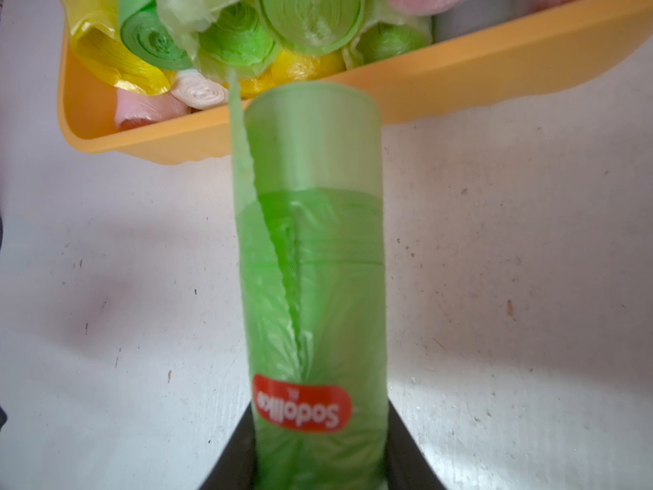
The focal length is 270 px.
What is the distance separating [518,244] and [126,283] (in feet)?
1.017

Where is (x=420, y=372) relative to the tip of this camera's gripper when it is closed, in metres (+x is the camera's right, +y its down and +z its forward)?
(0.056, 0.017, 0.063)

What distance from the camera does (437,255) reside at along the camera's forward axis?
0.160 metres

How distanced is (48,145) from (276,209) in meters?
0.435

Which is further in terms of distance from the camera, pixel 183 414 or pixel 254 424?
pixel 183 414

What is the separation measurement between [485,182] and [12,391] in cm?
52.0

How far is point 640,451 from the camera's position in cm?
12.4

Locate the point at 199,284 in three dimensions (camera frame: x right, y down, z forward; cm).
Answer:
(-10.5, 3.0, 22.1)

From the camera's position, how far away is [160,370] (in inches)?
9.00

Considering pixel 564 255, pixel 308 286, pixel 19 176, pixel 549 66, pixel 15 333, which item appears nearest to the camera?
pixel 308 286

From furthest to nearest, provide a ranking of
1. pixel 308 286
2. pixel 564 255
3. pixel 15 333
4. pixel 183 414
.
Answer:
pixel 15 333, pixel 183 414, pixel 564 255, pixel 308 286

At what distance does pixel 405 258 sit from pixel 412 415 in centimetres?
8.3

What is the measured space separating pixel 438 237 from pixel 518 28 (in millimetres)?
93

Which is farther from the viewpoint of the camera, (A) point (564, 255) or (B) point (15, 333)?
(B) point (15, 333)

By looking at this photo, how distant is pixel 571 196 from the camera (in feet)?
0.460

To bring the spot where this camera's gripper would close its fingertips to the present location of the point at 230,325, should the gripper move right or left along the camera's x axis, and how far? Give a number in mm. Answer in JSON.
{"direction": "left", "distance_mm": 71}

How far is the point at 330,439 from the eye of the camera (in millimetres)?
65

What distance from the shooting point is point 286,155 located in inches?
2.76

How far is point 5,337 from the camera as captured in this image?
325 millimetres

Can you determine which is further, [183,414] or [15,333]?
[15,333]

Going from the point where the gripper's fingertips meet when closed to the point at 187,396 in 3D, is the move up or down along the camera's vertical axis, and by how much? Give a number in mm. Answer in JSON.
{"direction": "down", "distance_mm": 62}

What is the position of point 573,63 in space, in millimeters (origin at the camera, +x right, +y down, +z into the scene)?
(99, -68, 114)

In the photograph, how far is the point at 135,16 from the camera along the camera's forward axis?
14.0cm

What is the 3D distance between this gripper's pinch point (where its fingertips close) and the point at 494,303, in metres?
0.108

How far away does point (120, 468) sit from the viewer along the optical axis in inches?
9.27

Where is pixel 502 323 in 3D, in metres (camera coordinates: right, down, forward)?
(0.091, 0.038, 0.146)

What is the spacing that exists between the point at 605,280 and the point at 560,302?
0.020 metres
